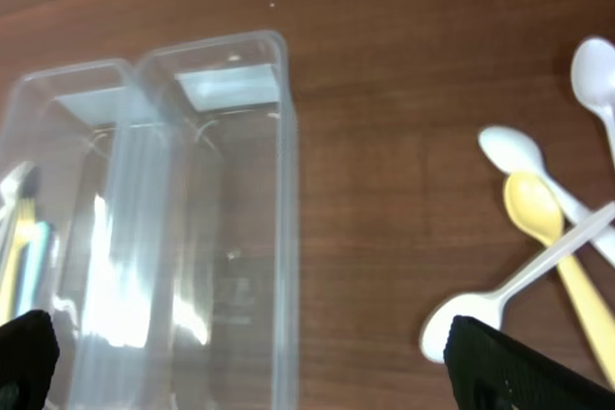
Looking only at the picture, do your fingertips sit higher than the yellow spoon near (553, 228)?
No.
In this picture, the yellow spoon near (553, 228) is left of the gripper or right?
I'd say right.
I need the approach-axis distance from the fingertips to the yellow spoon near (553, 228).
I'd say 18.2 cm.
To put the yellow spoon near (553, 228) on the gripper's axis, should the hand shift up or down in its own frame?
Shift down.
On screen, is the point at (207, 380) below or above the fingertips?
The point at (207, 380) appears below the fingertips in the image.
